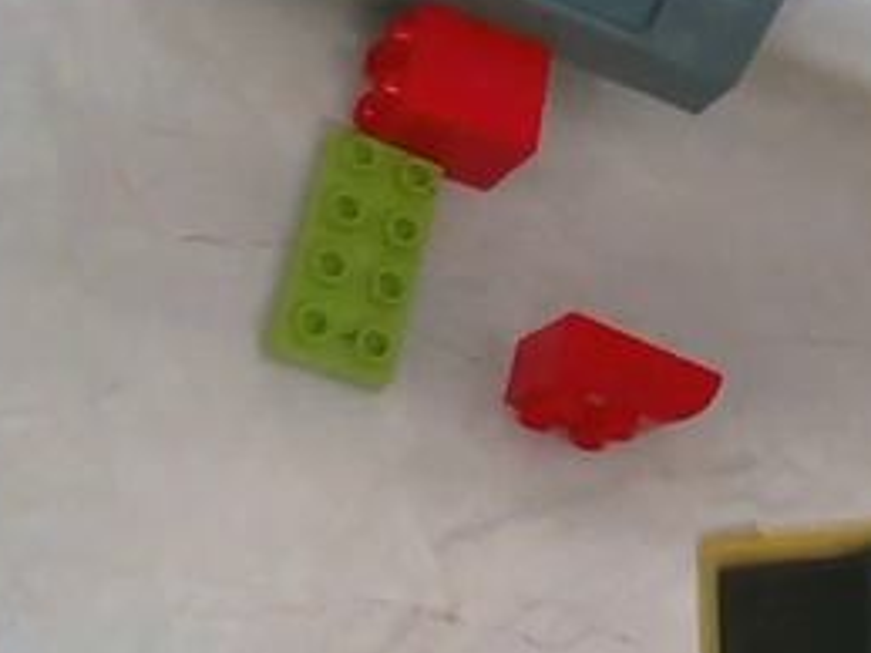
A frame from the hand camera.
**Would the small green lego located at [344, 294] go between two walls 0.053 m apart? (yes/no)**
yes

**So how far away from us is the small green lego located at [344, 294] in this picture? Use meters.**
Roughly 0.332 m from the viewpoint.

